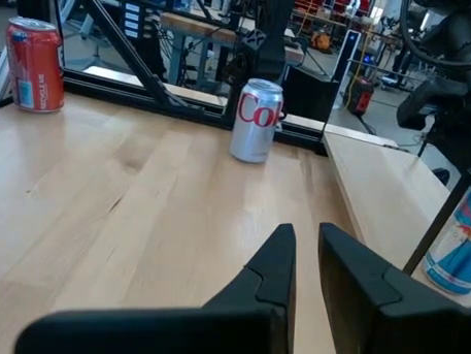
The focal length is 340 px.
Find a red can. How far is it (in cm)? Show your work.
Location: (33, 35)
Endpoints: (33, 19), (36, 111)
Size in the image = sqrt((36 - 33)^2 + (111 - 19)^2) = 92 px
Actual size: about 12.7 cm
Depth = focal length * actual size / size in the image = 340 * 12.7 / 92 = 46.9 cm
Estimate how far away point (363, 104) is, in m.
3.721
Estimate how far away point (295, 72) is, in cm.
247.2
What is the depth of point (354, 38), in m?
3.638
